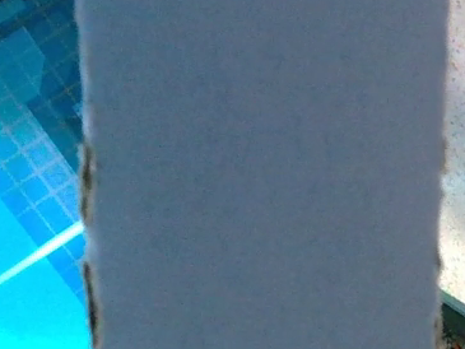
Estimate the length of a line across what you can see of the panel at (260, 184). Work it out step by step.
Real size ≈ 3.6 cm
Opposite edges: (83, 184), (440, 184)
Apparent size = 440 - 83 = 357 px
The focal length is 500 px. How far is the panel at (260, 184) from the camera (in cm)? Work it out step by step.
Depth = focal length · real size / apparent size = 500 · 3.6 / 357 = 5.0 cm
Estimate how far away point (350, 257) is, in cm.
5.0
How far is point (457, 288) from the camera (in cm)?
42.7
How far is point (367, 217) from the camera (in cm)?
5.0
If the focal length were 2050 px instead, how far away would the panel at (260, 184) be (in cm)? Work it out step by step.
Depth = focal length · real size / apparent size = 2050 · 3.6 / 357 = 20.7 cm
